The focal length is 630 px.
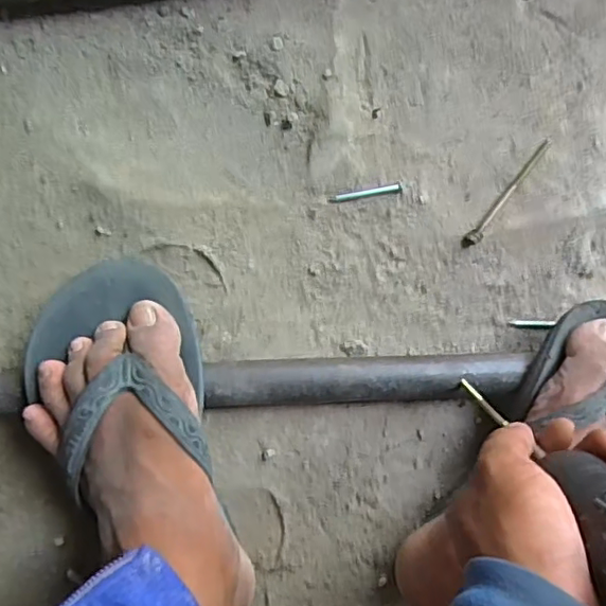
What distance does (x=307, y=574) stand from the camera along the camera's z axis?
1.524ft

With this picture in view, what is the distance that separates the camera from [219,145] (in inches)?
16.53

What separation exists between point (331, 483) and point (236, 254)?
0.179 metres

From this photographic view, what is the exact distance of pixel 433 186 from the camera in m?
0.443

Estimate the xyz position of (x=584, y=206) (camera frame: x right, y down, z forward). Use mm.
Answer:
(205, -71, 457)

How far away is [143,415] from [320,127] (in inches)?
8.55

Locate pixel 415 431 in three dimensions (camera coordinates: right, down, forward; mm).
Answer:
(83, 95, 461)

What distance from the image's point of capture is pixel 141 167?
409mm

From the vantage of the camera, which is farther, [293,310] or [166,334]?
[293,310]

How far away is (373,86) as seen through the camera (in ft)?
1.403

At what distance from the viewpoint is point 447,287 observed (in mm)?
454

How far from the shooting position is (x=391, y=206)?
0.438 m

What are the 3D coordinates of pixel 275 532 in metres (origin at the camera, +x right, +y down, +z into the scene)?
(-0.020, 0.167, 0.457)

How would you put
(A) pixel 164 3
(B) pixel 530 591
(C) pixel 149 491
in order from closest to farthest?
(B) pixel 530 591, (C) pixel 149 491, (A) pixel 164 3

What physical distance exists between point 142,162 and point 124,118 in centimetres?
3.2

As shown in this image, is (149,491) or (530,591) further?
(149,491)

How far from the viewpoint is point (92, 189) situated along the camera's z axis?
40.6 cm

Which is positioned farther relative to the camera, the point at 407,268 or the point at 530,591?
the point at 407,268

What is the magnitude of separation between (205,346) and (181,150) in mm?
133

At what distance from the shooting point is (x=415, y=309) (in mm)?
453

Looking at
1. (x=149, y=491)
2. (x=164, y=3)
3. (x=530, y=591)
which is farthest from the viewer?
(x=164, y=3)

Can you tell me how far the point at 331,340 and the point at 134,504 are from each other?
171mm

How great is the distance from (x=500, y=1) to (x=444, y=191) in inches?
5.41
